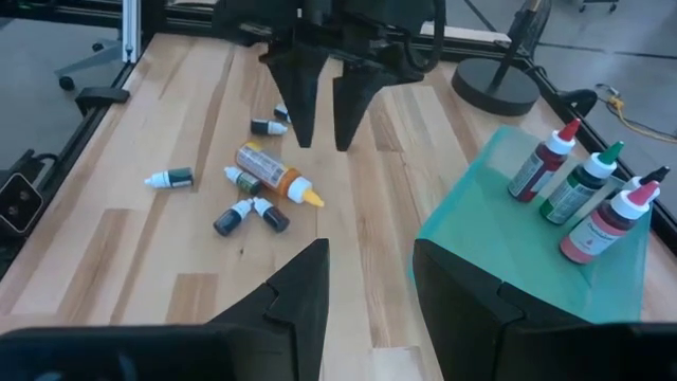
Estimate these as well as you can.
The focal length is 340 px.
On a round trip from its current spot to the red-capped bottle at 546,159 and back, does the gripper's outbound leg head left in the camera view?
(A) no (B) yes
A
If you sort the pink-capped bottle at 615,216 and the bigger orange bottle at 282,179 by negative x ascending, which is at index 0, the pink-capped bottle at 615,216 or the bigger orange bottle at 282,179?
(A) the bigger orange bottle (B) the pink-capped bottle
B
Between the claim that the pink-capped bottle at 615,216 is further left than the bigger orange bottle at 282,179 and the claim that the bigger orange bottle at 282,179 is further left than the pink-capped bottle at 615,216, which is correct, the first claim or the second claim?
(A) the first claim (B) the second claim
B
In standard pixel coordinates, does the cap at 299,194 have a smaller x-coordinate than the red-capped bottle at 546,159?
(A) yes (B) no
A
